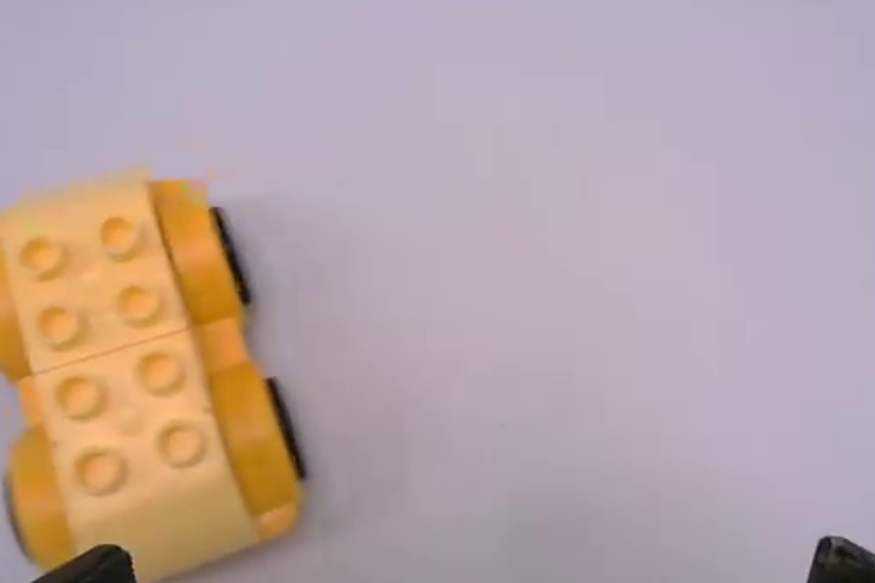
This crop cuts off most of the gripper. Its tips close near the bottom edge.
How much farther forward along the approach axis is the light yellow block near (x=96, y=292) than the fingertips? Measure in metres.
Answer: Estimated 0.066 metres.
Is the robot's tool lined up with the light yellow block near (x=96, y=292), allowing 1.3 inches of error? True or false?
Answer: false
